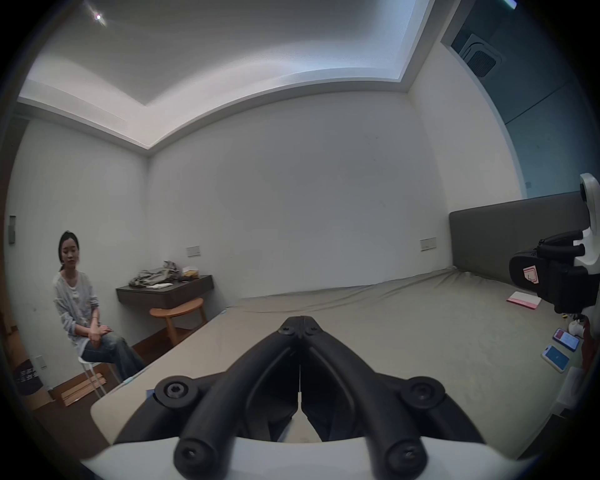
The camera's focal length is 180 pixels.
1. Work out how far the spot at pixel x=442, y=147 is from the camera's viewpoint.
Approx. 110.1 cm
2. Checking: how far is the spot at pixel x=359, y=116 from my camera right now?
Approx. 134.0 cm
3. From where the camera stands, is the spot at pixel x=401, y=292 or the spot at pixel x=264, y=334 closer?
The spot at pixel x=264, y=334
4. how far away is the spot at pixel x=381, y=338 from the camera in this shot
Approx. 64.4 cm
